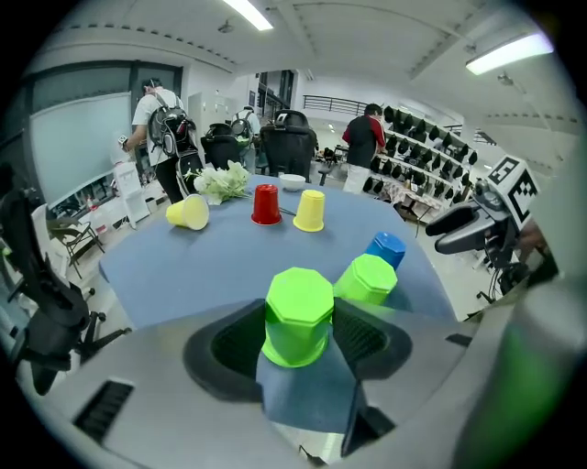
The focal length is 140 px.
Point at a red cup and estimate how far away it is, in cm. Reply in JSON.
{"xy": [266, 207], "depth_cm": 29.6}
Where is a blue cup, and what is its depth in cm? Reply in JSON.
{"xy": [386, 246], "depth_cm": 16.3}
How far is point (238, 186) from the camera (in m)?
0.417
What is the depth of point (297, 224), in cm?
31.5
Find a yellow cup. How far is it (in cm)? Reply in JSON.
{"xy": [308, 219], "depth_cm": 29.9}
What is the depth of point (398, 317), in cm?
5.1
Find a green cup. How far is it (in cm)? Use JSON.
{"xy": [300, 300], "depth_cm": 8.6}
